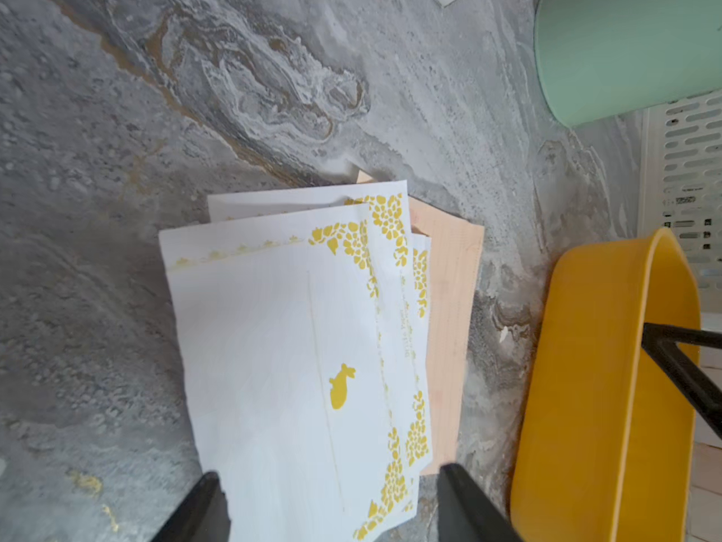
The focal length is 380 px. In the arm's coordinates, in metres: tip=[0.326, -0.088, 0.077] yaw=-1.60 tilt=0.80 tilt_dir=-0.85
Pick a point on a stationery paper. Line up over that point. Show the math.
Stationery paper: at (288, 352)
Going straight down, the gripper lands at: (244, 420)
Offset right in the picture: about 0.017 m
Offset up in the picture: about 0.022 m
Picture right, in the arm's axes = (cos(yaw), sin(yaw)) = (cos(-1.60), sin(-1.60)) = (-0.029, -1.000)
Picture up, in the arm's axes = (-sin(yaw), cos(yaw)) = (1.000, -0.029)
Move = offset right * picture right + offset up * picture up = 0.017 * (-0.029, -1.000) + 0.022 * (1.000, -0.029) = (0.022, -0.018) m
New position = tip + move = (0.326, -0.088) + (0.022, -0.018) = (0.348, -0.106) m
Distance to move = sqrt(0.022^2 + (-0.018)^2) = 0.028 m
Lined up before the move (within 0.02 m)? 0.028 >= 0.02, so no
